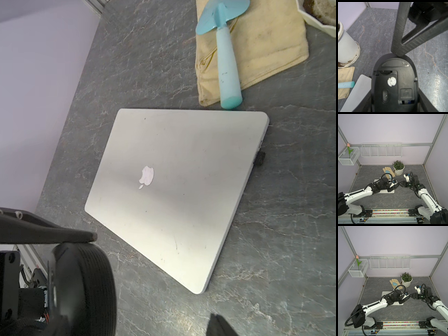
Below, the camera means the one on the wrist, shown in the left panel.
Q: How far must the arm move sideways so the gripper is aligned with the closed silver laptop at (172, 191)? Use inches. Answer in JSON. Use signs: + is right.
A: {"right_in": 2.0}
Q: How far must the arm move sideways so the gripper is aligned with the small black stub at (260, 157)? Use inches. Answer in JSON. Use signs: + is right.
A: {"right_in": 5.5}
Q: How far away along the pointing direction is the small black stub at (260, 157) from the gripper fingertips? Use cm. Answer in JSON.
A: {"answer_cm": 19.3}
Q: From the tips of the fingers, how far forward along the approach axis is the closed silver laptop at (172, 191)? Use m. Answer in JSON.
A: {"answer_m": 0.238}
